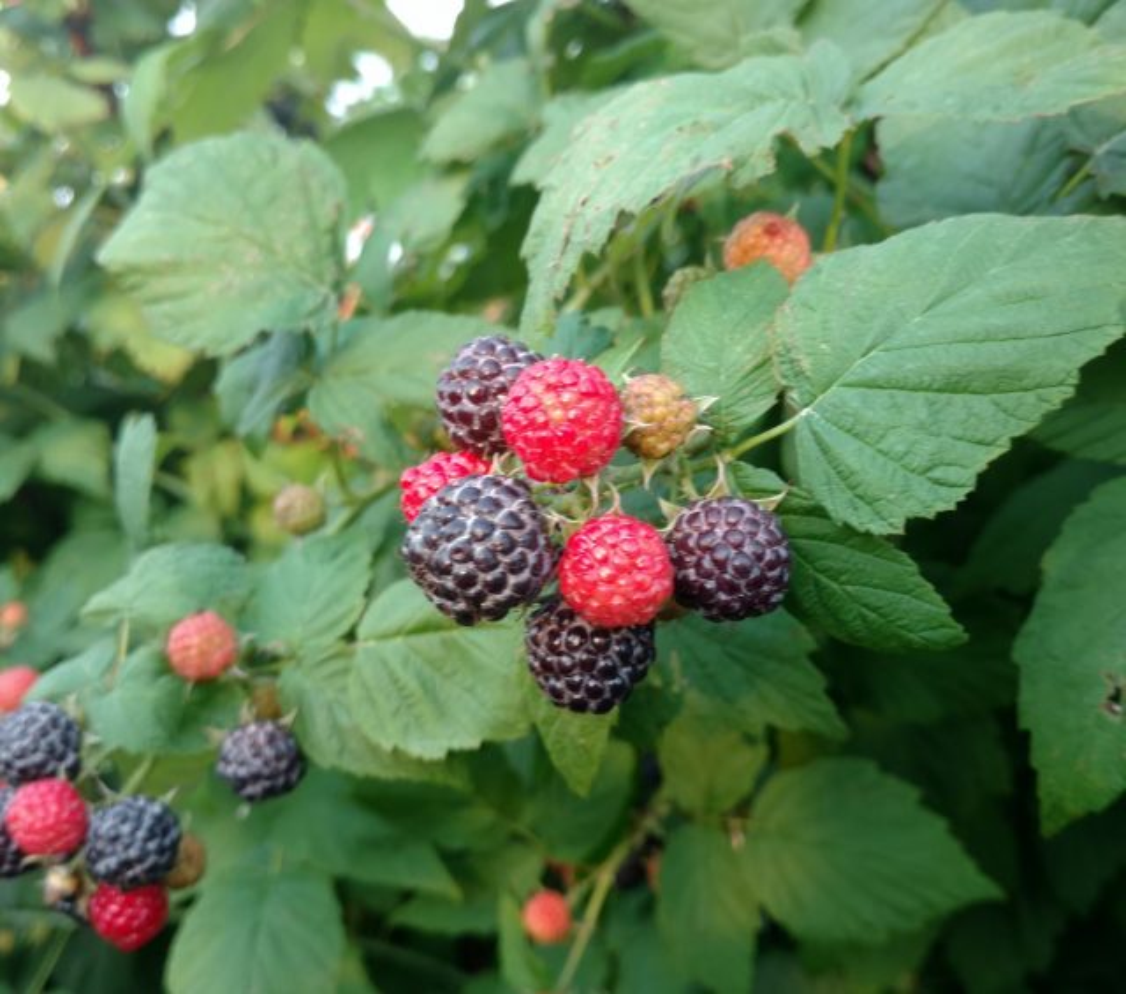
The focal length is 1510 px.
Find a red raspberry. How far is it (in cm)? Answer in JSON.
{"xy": [562, 419], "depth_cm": 15.5}
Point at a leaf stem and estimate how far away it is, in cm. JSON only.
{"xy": [838, 194], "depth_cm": 20.0}
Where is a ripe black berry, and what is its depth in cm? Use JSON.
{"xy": [479, 548], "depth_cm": 15.3}
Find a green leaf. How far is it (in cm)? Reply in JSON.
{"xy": [672, 152], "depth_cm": 17.6}
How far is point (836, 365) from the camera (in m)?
0.17
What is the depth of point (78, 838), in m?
0.21
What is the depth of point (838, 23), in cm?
22.6
